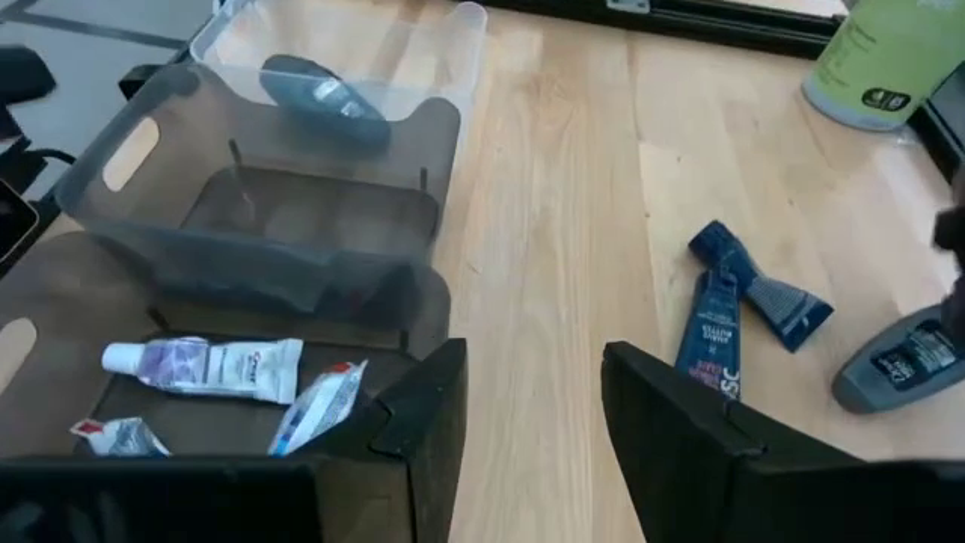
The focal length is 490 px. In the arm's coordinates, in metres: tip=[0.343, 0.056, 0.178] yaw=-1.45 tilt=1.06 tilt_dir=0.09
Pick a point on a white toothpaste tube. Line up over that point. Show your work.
White toothpaste tube: at (186, 367)
Where the gripper would land: (480, 537)
Error right in the picture ≈ -0.162 m
Error up in the picture ≈ 0.072 m
Picture right, in the arm's axes = (cos(yaw), sin(yaw)) = (cos(-1.45), sin(-1.45)) = (0.121, -0.993)
Picture up, in the arm's axes = (-sin(yaw), cos(yaw)) = (0.993, 0.121)
Move = error right · picture right + error up · picture up = -0.162 · (0.121, -0.993) + 0.072 · (0.993, 0.121) = (0.052, 0.170) m
Goal = tip + move = (0.343, 0.056) + (0.052, 0.170) = (0.395, 0.226) m
Distance to move = √(0.052² + 0.170²) = 0.178 m
Lined up already (within 0.02 m)? 0.178 ≥ 0.02, so no
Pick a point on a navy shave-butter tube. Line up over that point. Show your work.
Navy shave-butter tube: at (792, 309)
Where the gripper would land: (480, 537)
Error right in the picture ≈ 0.209 m
Error up in the picture ≈ 0.140 m
Picture right, in the arm's axes = (cos(yaw), sin(yaw)) = (cos(-1.45), sin(-1.45)) = (0.121, -0.993)
Picture up, in the arm's axes = (-sin(yaw), cos(yaw)) = (0.993, 0.121)
Move = error right · picture right + error up · picture up = 0.209 · (0.121, -0.993) + 0.140 · (0.993, 0.121) = (0.164, -0.191) m
Goal = tip + move = (0.343, 0.056) + (0.164, -0.191) = (0.507, -0.135) m
Distance to move = √(0.164² + (-0.191)²) = 0.252 m
Lined up already (within 0.02 m)? 0.252 ≥ 0.02, so no
